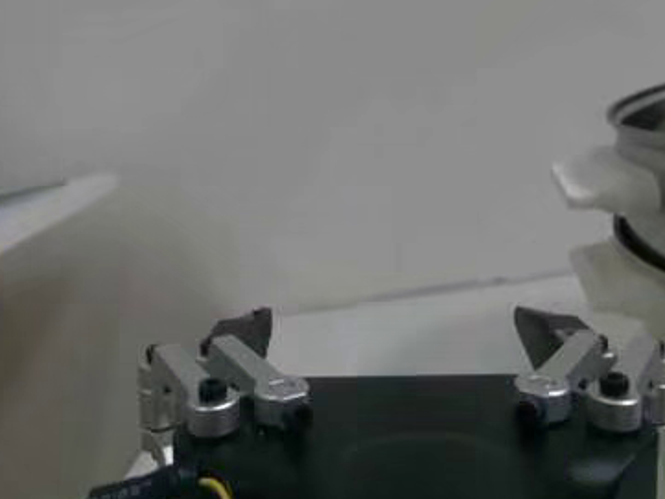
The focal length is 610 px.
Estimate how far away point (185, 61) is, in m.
0.667
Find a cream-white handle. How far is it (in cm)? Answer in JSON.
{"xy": [601, 181], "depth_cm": 32.2}
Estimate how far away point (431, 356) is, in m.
0.561
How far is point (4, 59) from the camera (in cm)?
68.7
